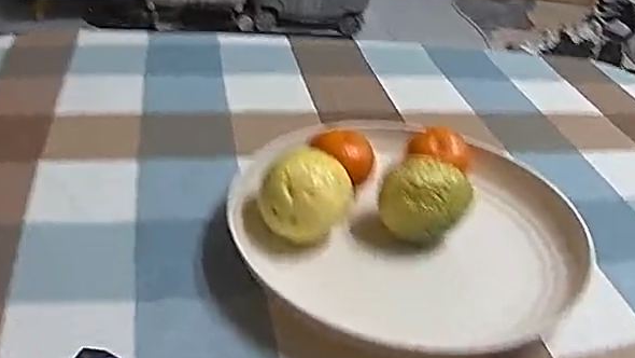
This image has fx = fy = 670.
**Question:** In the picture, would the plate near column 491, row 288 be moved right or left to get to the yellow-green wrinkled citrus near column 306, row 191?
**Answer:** left

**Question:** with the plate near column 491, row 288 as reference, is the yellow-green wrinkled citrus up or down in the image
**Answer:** up

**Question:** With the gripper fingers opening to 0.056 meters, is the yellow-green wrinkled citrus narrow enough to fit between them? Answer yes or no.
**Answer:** yes

